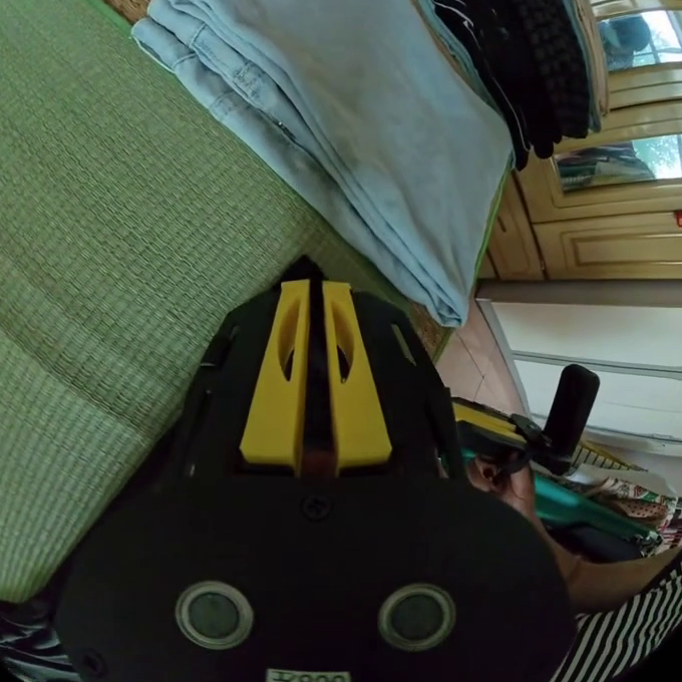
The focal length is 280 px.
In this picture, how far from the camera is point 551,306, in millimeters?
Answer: Point 551,306 sits about 1184 millimeters away.
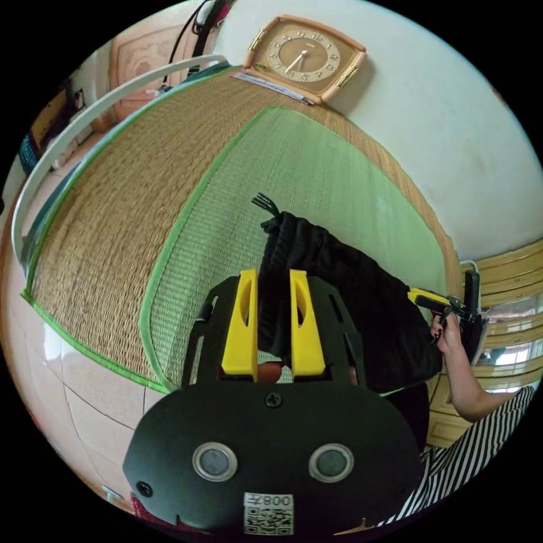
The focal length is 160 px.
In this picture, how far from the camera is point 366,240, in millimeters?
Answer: Point 366,240 sits about 365 millimeters away.
